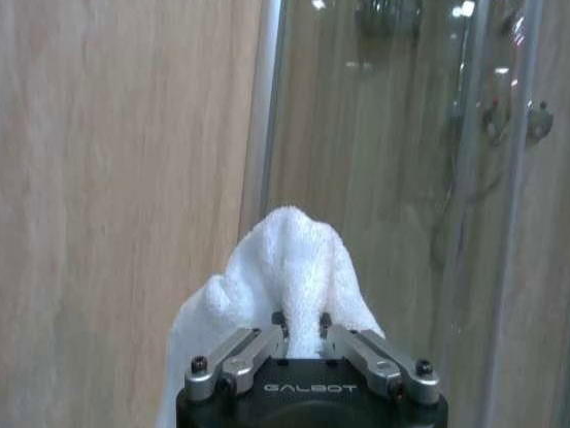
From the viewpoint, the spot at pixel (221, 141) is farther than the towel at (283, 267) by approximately 35 cm.
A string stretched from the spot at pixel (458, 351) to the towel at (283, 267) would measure 43 cm.
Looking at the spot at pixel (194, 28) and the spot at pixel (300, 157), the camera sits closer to the spot at pixel (194, 28).
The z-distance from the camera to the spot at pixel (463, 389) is 51 cm.
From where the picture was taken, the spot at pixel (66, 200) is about 32 cm away.
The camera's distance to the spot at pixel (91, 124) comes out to 34 cm.
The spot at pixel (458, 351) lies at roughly 50 cm from the camera.
